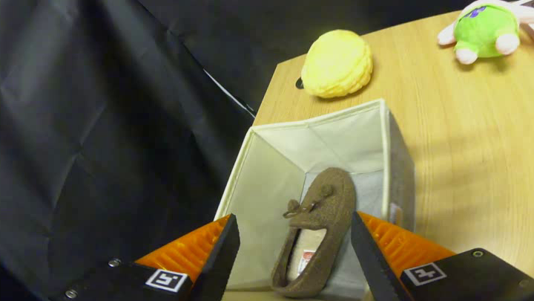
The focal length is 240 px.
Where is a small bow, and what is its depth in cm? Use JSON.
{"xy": [326, 192], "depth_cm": 32.8}
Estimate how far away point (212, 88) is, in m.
0.962
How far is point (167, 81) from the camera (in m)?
0.824
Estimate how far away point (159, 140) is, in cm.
76.9
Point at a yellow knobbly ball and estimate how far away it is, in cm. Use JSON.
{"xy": [337, 62], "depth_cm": 44.7}
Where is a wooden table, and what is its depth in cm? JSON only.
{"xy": [493, 137], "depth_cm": 26.8}
